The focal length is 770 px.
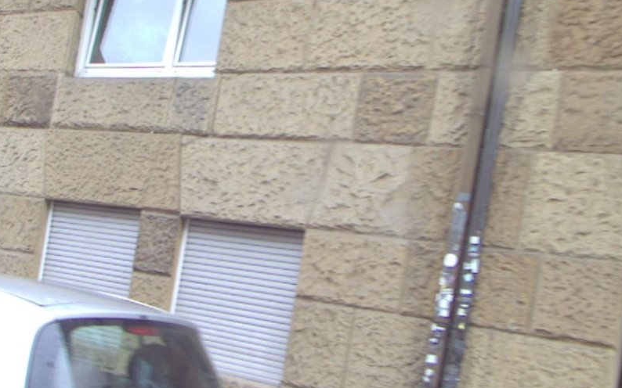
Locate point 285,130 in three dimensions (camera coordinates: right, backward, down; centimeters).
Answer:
(-25, -728, -56)

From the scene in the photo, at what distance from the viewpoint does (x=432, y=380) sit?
6112 millimetres

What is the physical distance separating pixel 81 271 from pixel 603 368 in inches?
209

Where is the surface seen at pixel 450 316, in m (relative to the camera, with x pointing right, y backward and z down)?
(1.10, -6.20, 0.94)

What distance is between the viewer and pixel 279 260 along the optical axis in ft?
23.6

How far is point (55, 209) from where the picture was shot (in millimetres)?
8580

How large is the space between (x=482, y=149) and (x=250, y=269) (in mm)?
2357

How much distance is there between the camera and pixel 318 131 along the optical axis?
7180 millimetres

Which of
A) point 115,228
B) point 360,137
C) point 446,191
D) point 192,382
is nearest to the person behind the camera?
point 192,382

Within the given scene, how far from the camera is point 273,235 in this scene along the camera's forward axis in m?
7.30

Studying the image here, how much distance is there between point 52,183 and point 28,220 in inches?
20.1

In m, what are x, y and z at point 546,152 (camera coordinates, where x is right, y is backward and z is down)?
(1.80, -6.23, -0.28)

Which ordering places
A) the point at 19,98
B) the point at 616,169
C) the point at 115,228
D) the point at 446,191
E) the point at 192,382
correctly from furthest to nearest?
the point at 19,98 → the point at 115,228 → the point at 446,191 → the point at 616,169 → the point at 192,382

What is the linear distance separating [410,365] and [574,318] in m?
1.31

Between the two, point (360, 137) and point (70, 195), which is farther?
point (70, 195)

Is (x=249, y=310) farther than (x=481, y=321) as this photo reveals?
Yes

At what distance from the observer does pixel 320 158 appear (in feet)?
23.2

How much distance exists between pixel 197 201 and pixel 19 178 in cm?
256

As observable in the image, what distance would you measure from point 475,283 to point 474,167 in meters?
0.88

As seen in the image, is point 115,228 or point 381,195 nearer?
point 381,195

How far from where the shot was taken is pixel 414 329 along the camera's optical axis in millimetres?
6381

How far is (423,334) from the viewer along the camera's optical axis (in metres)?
6.37

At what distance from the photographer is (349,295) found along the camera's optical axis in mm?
6701
